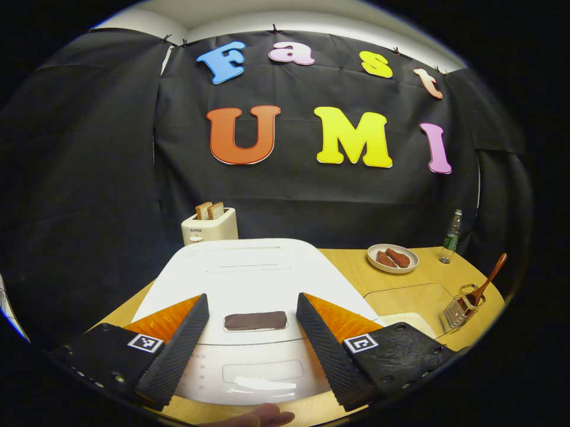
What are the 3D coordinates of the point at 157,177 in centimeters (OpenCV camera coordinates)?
(-54.3, -18.3, 66.4)

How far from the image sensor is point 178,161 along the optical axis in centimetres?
67.7

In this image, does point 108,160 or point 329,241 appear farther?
point 329,241

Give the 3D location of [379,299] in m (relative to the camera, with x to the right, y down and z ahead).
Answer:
(0.221, 0.214, 0.347)

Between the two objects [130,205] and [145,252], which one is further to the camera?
[145,252]

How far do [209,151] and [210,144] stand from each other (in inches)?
1.38

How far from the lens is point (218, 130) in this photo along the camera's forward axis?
0.663m

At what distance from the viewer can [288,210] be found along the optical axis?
29.06 inches

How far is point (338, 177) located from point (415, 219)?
0.444 m

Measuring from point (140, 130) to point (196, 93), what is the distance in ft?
1.031

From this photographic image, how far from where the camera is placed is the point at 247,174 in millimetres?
705

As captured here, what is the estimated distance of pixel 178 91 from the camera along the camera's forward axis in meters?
0.585

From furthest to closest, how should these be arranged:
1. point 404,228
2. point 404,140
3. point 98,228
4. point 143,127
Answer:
point 404,228 > point 404,140 > point 143,127 > point 98,228

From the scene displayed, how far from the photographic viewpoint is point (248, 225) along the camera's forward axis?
2.465 feet

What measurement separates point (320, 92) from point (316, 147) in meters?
0.289

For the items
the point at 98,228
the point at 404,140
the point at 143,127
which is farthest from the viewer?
the point at 404,140

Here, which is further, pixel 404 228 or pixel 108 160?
pixel 404 228

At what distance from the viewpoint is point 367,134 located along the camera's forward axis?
2.160 feet

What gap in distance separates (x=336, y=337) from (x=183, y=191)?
0.818m

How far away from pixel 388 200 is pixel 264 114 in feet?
2.087

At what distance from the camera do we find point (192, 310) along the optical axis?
10.3 centimetres

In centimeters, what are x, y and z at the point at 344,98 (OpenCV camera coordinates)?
(26.7, -53.9, 62.6)

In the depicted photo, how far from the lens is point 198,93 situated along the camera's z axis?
2.029ft
